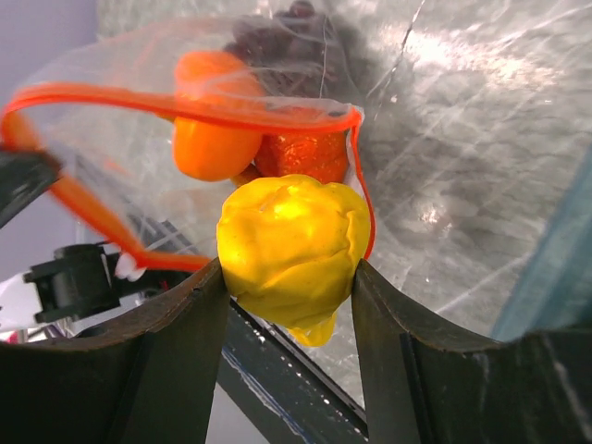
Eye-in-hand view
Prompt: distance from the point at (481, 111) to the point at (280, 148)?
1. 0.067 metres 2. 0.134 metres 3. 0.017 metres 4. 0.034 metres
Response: 2

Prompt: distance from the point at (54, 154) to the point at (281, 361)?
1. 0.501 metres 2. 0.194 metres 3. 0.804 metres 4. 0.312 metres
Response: 4

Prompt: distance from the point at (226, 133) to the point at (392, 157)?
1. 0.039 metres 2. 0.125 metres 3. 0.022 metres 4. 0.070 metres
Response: 2

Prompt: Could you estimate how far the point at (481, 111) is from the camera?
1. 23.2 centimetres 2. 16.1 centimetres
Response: 1

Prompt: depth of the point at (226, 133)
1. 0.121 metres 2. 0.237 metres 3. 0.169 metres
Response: 2

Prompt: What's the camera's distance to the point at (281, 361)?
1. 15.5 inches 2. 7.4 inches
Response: 1

